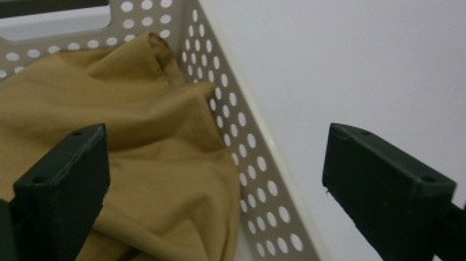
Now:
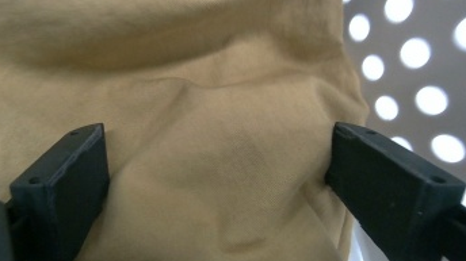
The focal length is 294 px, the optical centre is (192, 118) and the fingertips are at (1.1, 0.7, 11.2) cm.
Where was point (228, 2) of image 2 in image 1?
[153, 120]
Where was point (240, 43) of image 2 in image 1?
[165, 140]
